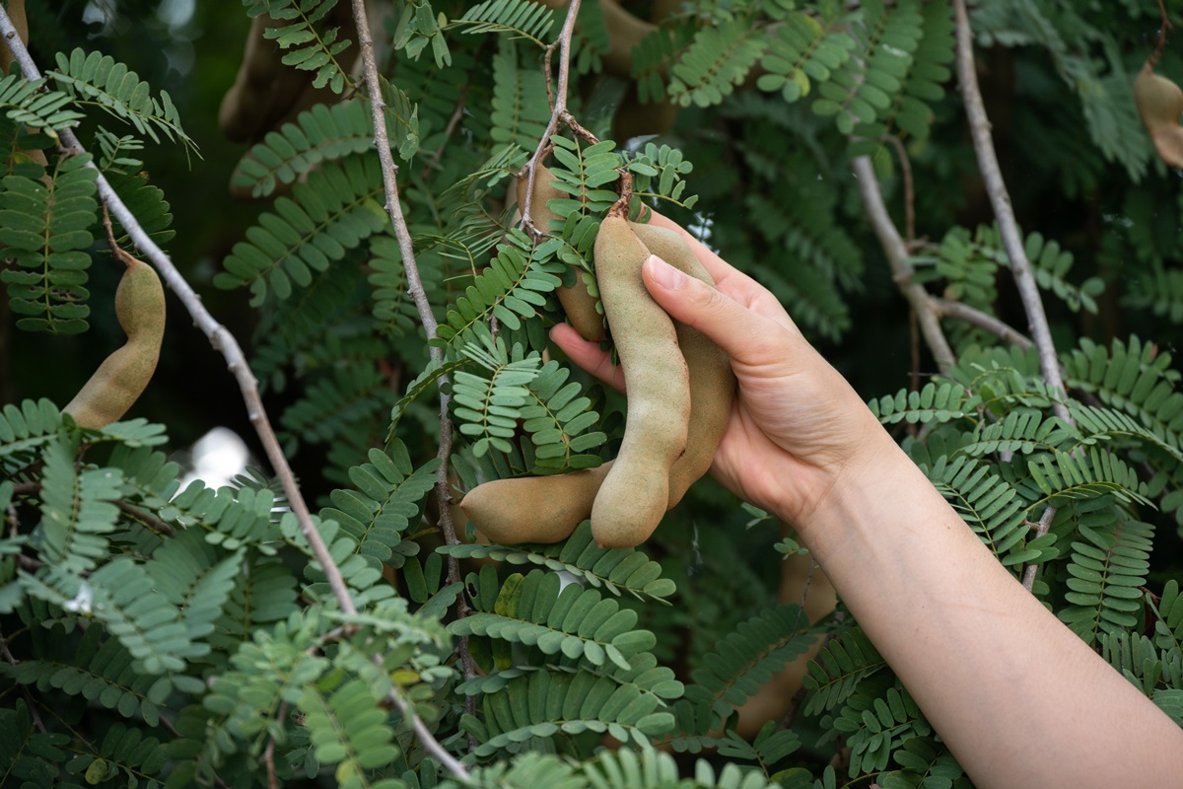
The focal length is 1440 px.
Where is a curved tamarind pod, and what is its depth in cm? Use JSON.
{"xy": [644, 389], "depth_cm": 60.6}
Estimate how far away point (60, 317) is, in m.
0.650
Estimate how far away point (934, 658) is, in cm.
63.8
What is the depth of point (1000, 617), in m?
0.638
